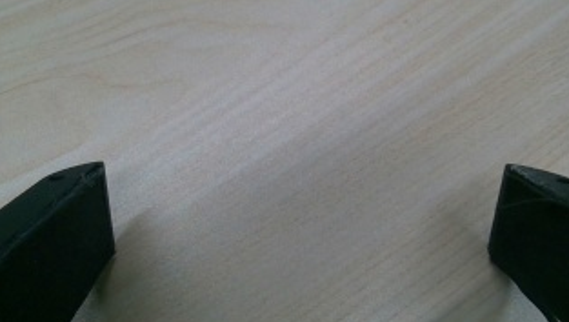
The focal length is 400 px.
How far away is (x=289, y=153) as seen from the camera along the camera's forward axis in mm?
110

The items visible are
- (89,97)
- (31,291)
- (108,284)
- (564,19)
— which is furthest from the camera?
(564,19)

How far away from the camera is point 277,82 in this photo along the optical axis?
4.73 inches

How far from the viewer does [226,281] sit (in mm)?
94

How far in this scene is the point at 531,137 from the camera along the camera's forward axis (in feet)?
0.378

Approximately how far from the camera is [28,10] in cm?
13.0

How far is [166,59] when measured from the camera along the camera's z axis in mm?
123

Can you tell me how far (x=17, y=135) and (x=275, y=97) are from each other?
7.5 centimetres

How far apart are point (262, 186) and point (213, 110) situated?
0.028 m

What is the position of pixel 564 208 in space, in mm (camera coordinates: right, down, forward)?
(48, 8, 69)

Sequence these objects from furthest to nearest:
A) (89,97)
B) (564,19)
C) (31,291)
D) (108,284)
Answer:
(564,19) > (89,97) > (108,284) > (31,291)

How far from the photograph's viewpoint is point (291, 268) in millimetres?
96

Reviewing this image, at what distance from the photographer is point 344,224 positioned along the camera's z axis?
0.334ft

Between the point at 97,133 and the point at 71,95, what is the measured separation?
1.7 centimetres

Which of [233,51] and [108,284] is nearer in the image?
[108,284]

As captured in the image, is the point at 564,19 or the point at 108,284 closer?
the point at 108,284

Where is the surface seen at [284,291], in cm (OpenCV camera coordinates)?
(0.0, 3.1, 9.4)

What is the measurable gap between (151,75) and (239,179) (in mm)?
45

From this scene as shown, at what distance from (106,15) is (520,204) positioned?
131mm

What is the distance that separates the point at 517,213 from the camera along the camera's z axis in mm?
79

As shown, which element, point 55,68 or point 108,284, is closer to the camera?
point 108,284

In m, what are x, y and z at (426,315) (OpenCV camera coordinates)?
(0.033, 0.036, 0.093)
